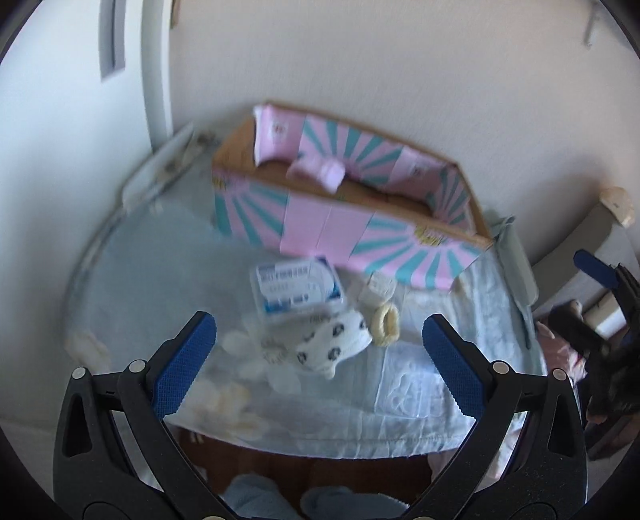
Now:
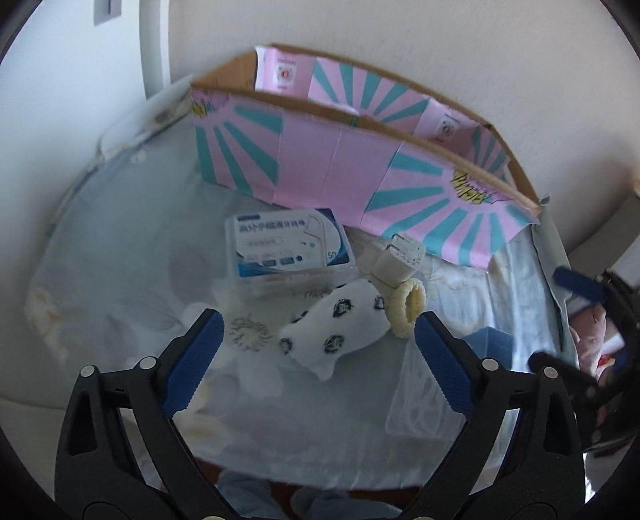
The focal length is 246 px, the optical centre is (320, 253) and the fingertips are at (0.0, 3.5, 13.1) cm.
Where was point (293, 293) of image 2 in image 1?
[301, 320]
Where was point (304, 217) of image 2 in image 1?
[307, 265]
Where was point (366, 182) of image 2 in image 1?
[350, 237]
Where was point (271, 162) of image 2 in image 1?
[279, 224]
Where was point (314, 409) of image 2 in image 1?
[324, 400]
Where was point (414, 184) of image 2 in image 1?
[386, 236]
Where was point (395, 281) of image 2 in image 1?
[375, 306]
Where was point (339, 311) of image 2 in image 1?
[336, 331]
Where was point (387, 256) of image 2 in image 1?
[368, 290]
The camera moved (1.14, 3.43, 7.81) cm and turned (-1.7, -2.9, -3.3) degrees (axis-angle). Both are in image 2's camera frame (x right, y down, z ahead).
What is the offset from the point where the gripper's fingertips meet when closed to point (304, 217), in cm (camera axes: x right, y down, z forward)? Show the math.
Same point in image 1: (307, 265)
Lens distortion: small
Corrected for the turn = (307, 265) rotated by (1.7, 2.9, 3.3) degrees = (319, 257)
Disparity in y = 257 - 217 = 40 px
Pixels from centre = 257 - 253 = 4 px
Depth = (focal length * move down - pixels from centre * move ahead) / disparity = (246 * 3.43 - 4 * 7.81) / 40 = (843.78 - 31.24) / 40 = 812.54 / 40 = 20.3 cm
Right of the camera = (x - centre x) * depth / focal length = (304 - 320) * 20.3 / 246 = -1.3 cm
Down from the camera = (y - centre y) * depth / focal length = (217 - 253) * 20.3 / 246 = -3.0 cm
From the fingertips = (right, down, depth) - fingertips = (-1.3, -3.0, 20.3) - (0.0, 3.5, 13.1) = (-1.3, -6.5, 7.2) cm
Between the fingers? no
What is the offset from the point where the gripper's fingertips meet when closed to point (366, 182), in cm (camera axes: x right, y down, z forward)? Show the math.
Same point in image 1: (350, 237)
Lens distortion: small
Corrected for the turn = (350, 237) rotated by (1.7, 2.9, 3.3) degrees = (364, 232)
Disparity in y = 232 - 182 = 50 px
Pixels from centre = 232 - 253 = -21 px
Depth = (focal length * move down - pixels from centre * move ahead) / disparity = (246 * 3.43 - (-21) * 7.81) / 50 = (843.78 - (-164.01)) / 50 = 1007.79 / 50 = 20.2 cm
Right of the camera: about 3.9 cm
Down from the camera: about -6.1 cm
From the fingertips = (right, down, depth) - fingertips = (3.9, -6.1, 20.2) - (0.0, 3.5, 13.1) = (3.9, -9.6, 7.1) cm
Between the fingers? no
